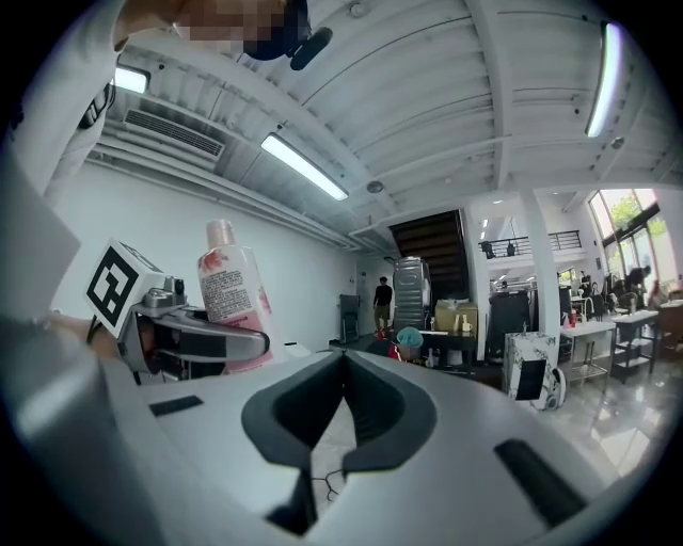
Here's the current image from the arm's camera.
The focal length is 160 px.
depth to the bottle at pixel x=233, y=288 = 0.15 meters
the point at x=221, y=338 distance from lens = 0.12 meters
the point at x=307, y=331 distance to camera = 3.10 meters
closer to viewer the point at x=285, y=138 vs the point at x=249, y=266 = The point at x=249, y=266
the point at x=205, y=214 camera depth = 1.83 meters
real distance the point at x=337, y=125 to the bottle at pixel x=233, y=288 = 1.98 meters
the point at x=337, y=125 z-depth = 1.35 meters
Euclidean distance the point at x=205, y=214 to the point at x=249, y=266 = 2.66 meters
